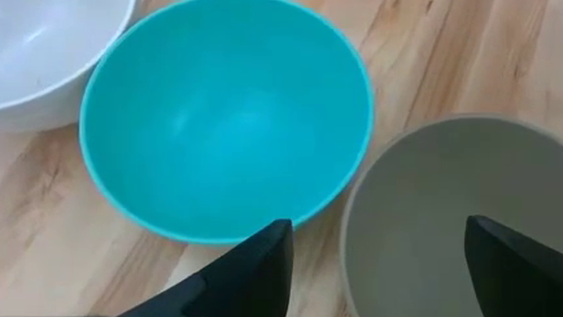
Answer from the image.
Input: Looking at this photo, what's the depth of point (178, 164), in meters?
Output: The depth is 0.272 meters.
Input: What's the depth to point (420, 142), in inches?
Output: I'd estimate 8.6 inches.
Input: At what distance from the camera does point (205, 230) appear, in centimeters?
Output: Its depth is about 22.3 centimeters.
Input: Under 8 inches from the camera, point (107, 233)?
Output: no
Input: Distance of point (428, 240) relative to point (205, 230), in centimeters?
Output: Around 13.7 centimeters.
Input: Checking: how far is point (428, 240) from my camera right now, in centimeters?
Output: About 25.7 centimeters from the camera.
